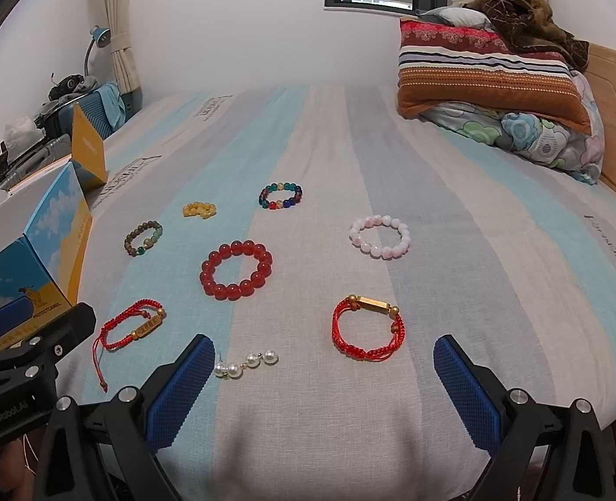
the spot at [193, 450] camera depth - 13.7cm
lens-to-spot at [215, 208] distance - 35.4cm
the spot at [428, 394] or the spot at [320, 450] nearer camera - the spot at [320, 450]
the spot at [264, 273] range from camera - 25.9cm
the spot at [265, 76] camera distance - 105.7cm
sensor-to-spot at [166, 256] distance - 28.7cm
